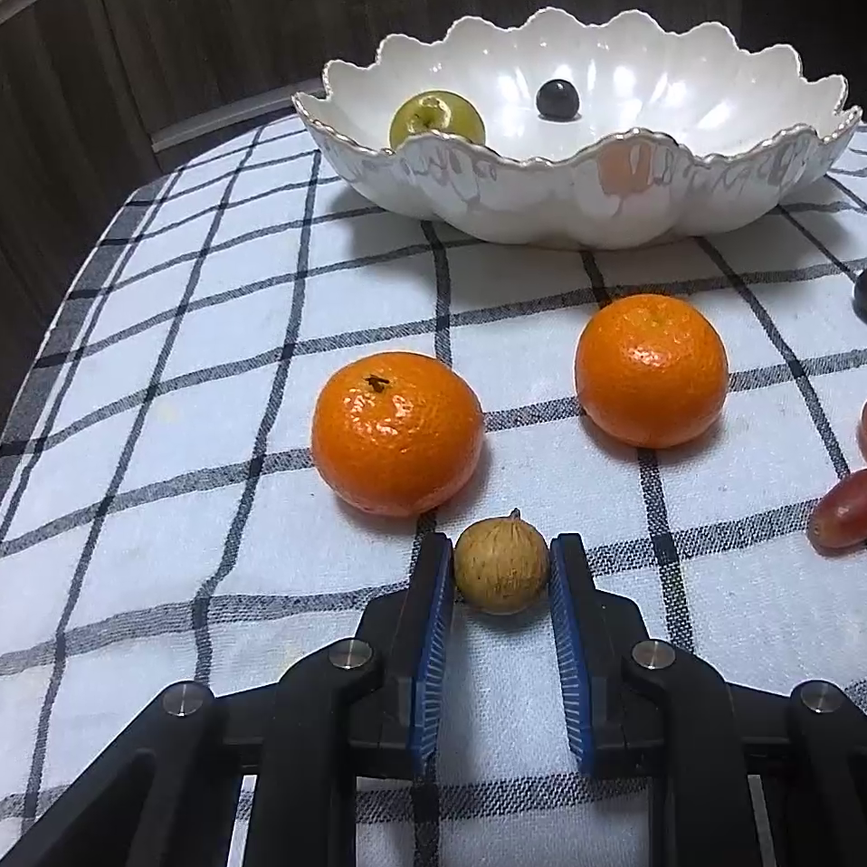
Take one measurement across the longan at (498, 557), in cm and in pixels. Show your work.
True size ~ 2.2 cm
Edges: (485, 518), (517, 613)
Size in pixels = sqrt((517 - 485)**2 + (613 - 518)**2) = 100 px
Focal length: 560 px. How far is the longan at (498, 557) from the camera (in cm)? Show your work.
Distance from the camera = focal length * true size / size in pixels = 560 * 2.2 / 100 = 12.3 cm
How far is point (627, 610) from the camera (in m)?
0.094
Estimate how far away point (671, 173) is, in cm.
16.1
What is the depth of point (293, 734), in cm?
6.1
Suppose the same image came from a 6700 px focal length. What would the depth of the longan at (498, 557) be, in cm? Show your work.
Distance from the camera = focal length * true size / size in pixels = 6700 * 2.2 / 100 = 147.4 cm
